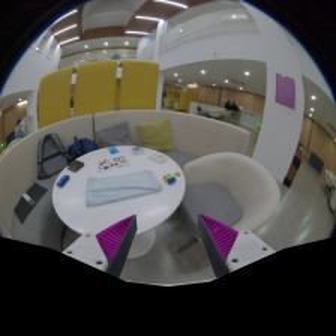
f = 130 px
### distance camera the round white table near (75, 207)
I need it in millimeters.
Around 468 millimeters

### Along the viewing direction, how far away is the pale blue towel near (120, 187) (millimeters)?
Around 617 millimeters

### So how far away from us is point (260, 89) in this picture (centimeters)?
Around 466.8 centimeters

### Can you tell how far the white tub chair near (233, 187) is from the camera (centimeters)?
Around 99.2 centimeters

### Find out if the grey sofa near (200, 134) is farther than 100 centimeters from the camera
Yes

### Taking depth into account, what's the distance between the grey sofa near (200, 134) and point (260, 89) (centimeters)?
Around 670.3 centimeters

